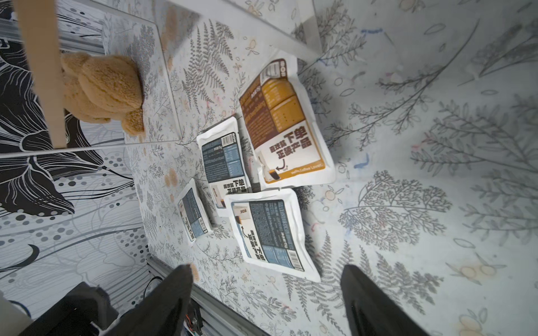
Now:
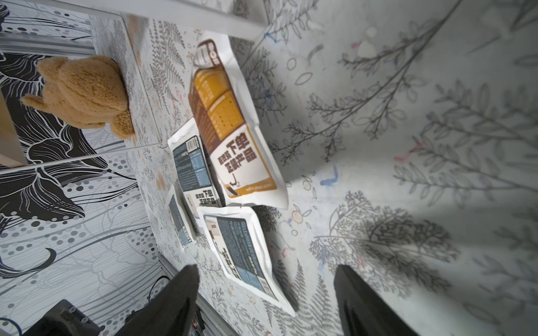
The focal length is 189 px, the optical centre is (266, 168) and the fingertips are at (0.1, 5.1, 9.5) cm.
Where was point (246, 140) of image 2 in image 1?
[304, 132]
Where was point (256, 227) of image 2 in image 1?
[294, 205]
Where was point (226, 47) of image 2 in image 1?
[293, 65]
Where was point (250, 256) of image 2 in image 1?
[282, 232]
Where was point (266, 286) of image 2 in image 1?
[295, 258]
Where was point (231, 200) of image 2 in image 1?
[268, 185]
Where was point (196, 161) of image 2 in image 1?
[230, 154]
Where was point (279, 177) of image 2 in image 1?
[329, 159]
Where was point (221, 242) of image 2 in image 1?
[249, 225]
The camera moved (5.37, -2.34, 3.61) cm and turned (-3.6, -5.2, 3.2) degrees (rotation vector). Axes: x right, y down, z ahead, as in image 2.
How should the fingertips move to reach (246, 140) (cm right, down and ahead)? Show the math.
In image 1: (304, 132)
Lens distortion: small
With the camera's turn undone = (304, 132) rotated by (3.6, 5.2, -3.2) degrees = (320, 116)
Shift in x = 320 − 246 = 74 px
Pixels from centre = 320 − 266 = 54 px
Depth = (focal length × move right − pixels from centre × move ahead) ÷ shift = (189 × 5.37 − 54 × 3.61) ÷ 74 = (1014.93 − 194.94) ÷ 74 = 819.99 ÷ 74 = 11.1 cm
Right of the camera = (x − centre x) × depth ÷ focal length = (246 − 266) × 11.1 ÷ 189 = -1.2 cm
Down from the camera = (y − centre y) × depth ÷ focal length = (140 − 168) × 11.1 ÷ 189 = -1.6 cm
From the fingertips = (right, down, depth) − fingertips = (-1.2, -1.6, 11.1) − (0.1, 5.1, 9.5) = (-1.3, -6.7, 1.6) cm
Between the fingers? no
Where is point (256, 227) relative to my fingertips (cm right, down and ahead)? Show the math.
In image 1: (294, 205)
Lens distortion: small
With the camera's turn undone = (294, 205) rotated by (3.6, 5.2, -3.2) degrees = (313, 191)
Shift in x = 313 − 256 = 57 px
Pixels from centre = 313 − 266 = 47 px
Depth = (focal length × move right − pixels from centre × move ahead) ÷ shift = (189 × 5.37 − 47 × 3.61) ÷ 57 = (1014.93 − 169.67) ÷ 57 = 845.26 ÷ 57 = 14.8 cm
Right of the camera ≈ -0.7 cm
Down from the camera ≈ 4.3 cm
From the fingertips = (right, down, depth) − fingertips = (-0.7, 4.3, 14.8) − (0.1, 5.1, 9.5) = (-0.8, -0.8, 5.3) cm
Between the fingers? no
